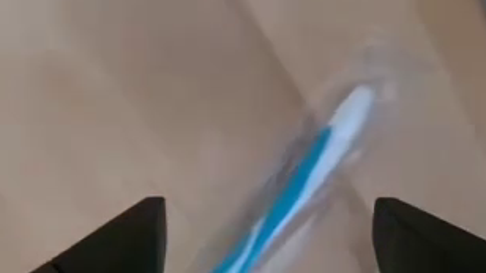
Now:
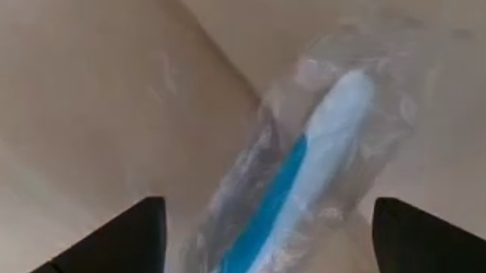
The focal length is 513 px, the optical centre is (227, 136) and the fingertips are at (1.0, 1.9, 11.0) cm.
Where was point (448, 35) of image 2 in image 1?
[419, 69]
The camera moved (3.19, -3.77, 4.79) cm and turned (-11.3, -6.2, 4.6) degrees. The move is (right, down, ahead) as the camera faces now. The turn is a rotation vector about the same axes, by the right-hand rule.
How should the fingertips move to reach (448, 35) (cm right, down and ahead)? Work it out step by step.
In image 1: (419, 69)
Lens distortion: small
Corrected for the turn = (419, 69) rotated by (11.3, 6.2, -4.6) degrees = (486, -64)
Shift in y = -64 - 35 = -99 px
Pixels from centre = -64 - 136 = -200 px
Depth = (focal length * move down - pixels from centre * move ahead) / shift = (513 * (-3.77) - (-200) * 4.79) / (-99) = (-1934.01 - (-958)) / (-99) = -976.01 / (-99) = 9.9 cm
Right of the camera = (x - centre x) * depth / focal length = (448 - 227) * 9.9 / 513 = 4.3 cm
Down from the camera = (y - centre y) * depth / focal length = (35 - 136) * 9.9 / 513 = -1.9 cm
From the fingertips = (right, down, depth) - fingertips = (4.3, -1.9, 9.9) - (1.0, 1.9, 11.0) = (3.3, -3.8, -1.1) cm
Between the fingers? no
